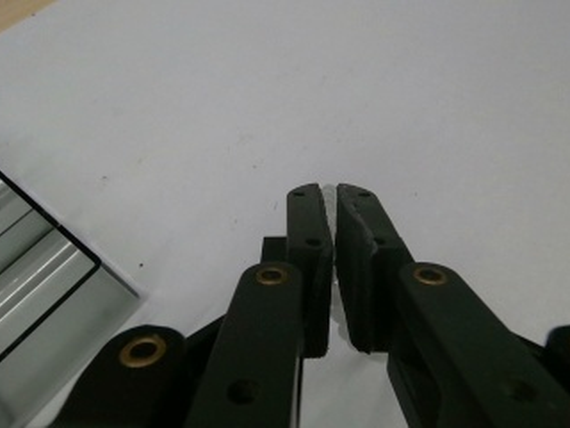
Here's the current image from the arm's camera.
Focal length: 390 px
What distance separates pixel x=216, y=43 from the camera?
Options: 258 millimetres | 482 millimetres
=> 258 millimetres
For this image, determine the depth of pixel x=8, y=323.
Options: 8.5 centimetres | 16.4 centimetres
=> 16.4 centimetres
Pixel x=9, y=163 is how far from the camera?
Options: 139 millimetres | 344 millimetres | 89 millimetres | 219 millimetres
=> 219 millimetres
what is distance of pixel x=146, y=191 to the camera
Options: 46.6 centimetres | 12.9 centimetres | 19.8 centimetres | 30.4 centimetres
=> 19.8 centimetres
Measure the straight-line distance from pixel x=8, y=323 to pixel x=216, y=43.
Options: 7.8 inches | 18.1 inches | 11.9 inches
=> 7.8 inches
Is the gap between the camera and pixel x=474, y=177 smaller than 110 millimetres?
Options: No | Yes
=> No
